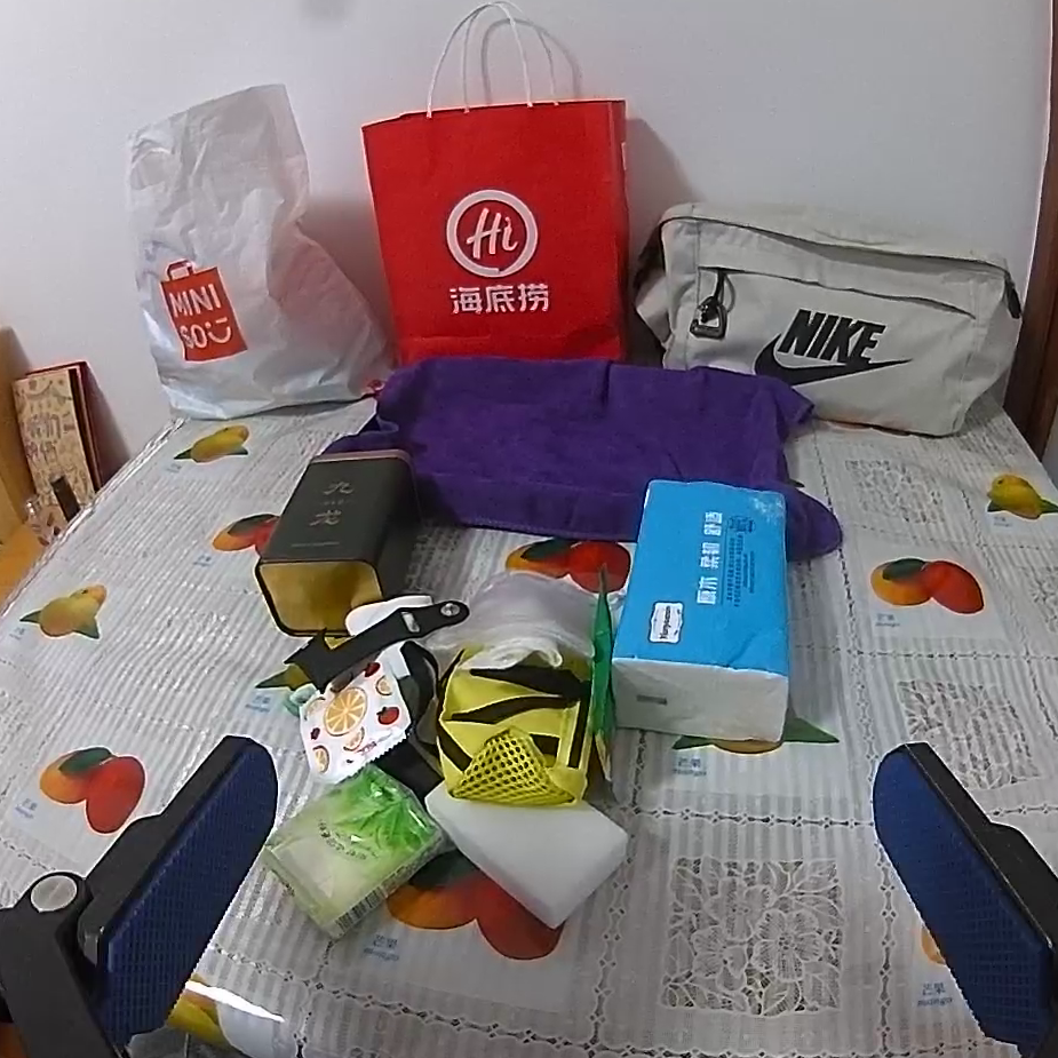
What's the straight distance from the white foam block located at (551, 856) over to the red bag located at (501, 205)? Around 534 millimeters, point to point.
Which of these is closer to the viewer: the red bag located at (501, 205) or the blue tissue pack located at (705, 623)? The blue tissue pack is in front.
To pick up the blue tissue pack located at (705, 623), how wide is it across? About 85 millimeters, judging by the image.
